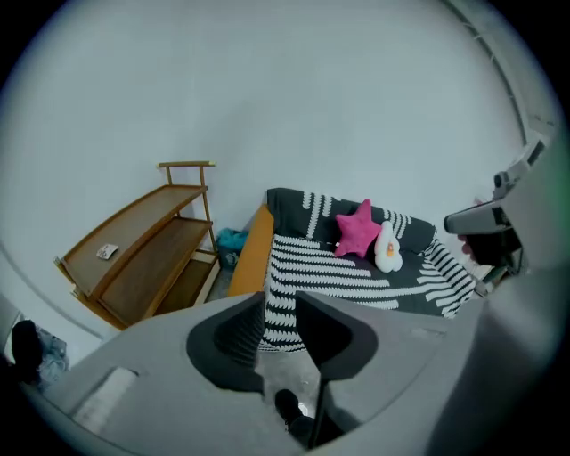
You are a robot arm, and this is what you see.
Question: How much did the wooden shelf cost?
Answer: I can't tell what the wooden shelf cost from the photo.

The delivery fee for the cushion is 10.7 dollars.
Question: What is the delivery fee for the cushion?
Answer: The delivery fee for the cushion is 10.7 dollars.

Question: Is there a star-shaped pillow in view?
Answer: Yes, there is a star-shaped pillow on the sofa.

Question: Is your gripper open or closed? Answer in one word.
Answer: Open

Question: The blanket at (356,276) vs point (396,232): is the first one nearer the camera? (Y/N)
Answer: Y

